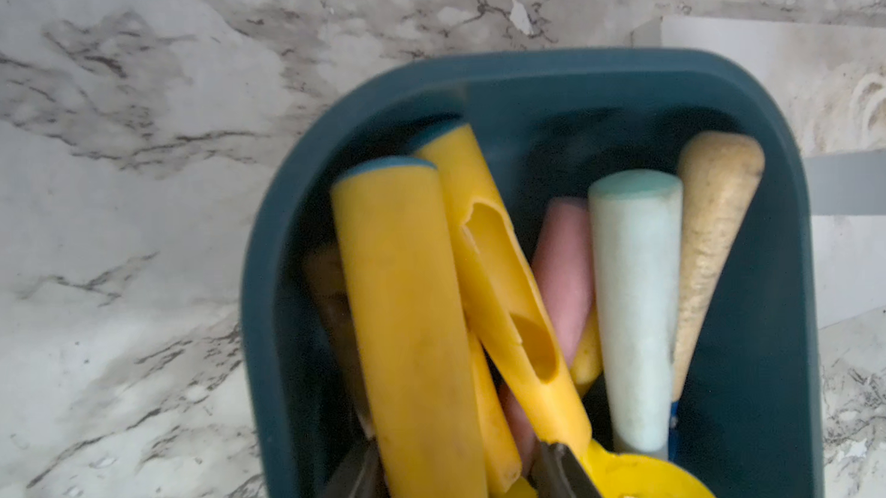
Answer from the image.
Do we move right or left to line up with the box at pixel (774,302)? right
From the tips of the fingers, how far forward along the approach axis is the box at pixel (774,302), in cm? 5.2
